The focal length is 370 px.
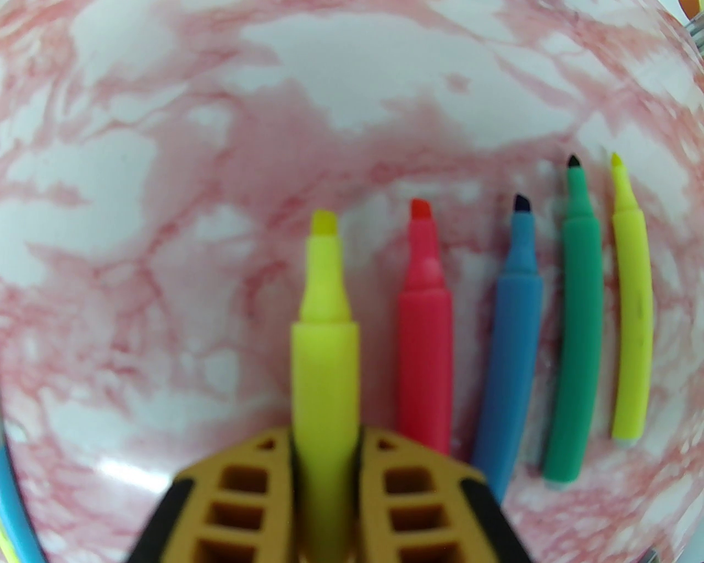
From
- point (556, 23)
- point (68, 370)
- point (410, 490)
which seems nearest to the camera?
point (410, 490)

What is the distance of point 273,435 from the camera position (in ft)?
0.27

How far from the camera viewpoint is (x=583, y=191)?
0.336 feet

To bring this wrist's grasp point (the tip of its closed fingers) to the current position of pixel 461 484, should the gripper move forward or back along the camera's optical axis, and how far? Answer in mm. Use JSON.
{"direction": "back", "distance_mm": 32}

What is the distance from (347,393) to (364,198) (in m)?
0.06

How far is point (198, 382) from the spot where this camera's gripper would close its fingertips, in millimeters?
43

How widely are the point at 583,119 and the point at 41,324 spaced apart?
224 mm

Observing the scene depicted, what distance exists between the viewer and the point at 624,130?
0.12 meters

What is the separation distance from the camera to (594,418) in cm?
10.5

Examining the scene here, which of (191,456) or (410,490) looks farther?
(191,456)

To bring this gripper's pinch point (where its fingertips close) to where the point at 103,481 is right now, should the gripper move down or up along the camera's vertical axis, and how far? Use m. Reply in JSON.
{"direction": "down", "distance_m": 0.025}

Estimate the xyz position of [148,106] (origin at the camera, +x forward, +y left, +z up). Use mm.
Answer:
(104, 61, 54)

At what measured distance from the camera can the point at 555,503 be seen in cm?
10.0

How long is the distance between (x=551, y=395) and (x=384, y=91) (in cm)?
11.8

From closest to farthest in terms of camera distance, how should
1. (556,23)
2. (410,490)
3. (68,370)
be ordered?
(410,490)
(68,370)
(556,23)

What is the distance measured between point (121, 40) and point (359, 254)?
12.6cm

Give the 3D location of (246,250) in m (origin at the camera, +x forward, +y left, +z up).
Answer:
(0.101, 0.023, 0.004)

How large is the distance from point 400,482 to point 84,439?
0.330 feet

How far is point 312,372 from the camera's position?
0.08 m

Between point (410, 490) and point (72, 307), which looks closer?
point (410, 490)

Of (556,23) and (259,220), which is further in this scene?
(556,23)

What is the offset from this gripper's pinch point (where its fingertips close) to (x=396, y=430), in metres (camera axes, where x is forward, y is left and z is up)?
(0.009, -0.018, 0.000)

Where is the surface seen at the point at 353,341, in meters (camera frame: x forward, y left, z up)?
(0.080, -0.005, -0.017)

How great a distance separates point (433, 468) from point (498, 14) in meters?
0.17

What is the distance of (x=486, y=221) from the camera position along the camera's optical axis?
0.354 feet

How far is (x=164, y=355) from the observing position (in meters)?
0.10

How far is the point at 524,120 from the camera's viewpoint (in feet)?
0.37
